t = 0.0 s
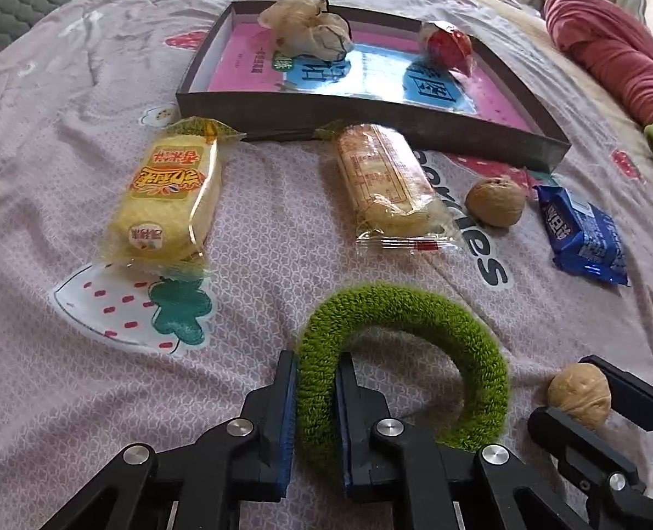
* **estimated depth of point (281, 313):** 13.2 cm
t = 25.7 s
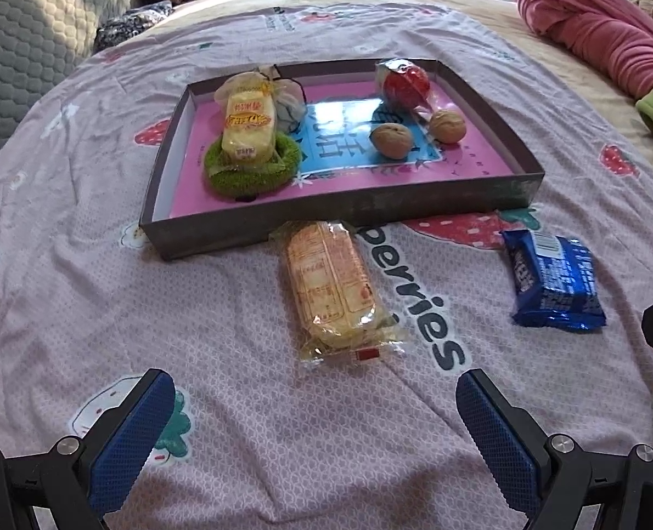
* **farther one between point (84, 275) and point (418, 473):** point (84, 275)
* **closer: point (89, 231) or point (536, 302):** point (536, 302)
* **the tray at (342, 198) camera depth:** 21.1 cm
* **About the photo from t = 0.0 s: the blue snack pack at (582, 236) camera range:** 15.7 cm
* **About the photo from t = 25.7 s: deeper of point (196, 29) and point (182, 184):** point (196, 29)
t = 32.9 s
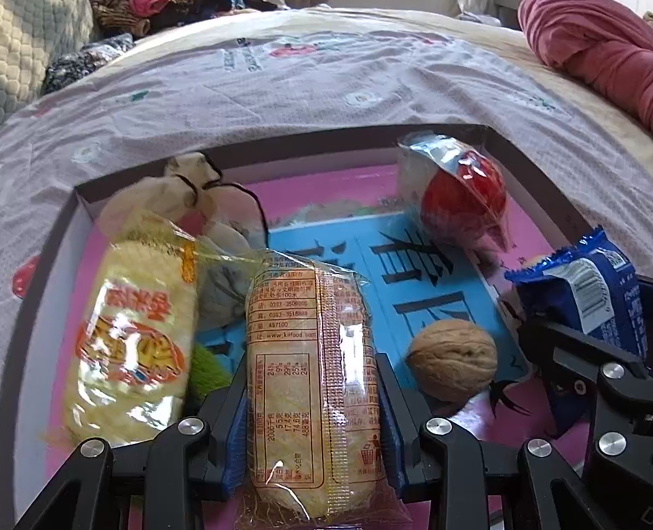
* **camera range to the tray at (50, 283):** 14.2 cm
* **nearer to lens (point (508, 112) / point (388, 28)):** point (508, 112)
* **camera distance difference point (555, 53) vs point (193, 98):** 19.8 cm
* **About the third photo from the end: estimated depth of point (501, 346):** 13.4 cm
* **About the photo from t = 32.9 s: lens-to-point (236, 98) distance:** 30.3 cm
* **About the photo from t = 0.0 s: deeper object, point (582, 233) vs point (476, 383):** point (582, 233)
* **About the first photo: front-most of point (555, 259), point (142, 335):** point (142, 335)
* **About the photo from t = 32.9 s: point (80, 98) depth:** 39.2 cm
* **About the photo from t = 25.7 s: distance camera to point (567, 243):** 18.3 cm
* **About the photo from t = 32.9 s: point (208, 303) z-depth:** 13.5 cm
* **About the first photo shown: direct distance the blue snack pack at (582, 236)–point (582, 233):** 0.2 cm
